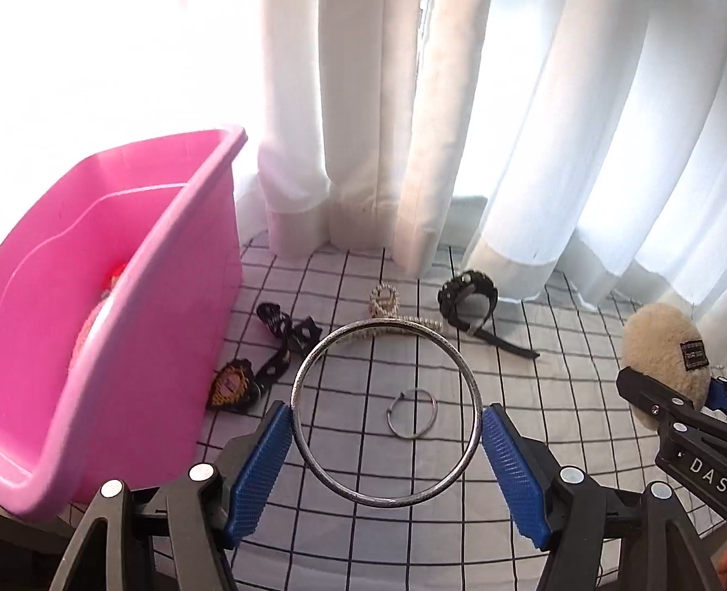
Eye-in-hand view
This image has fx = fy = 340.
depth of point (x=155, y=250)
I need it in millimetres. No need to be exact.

around 163 millimeters

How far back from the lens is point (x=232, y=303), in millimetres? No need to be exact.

around 375 millimeters

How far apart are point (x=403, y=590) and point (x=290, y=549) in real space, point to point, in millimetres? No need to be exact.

around 99 millimeters

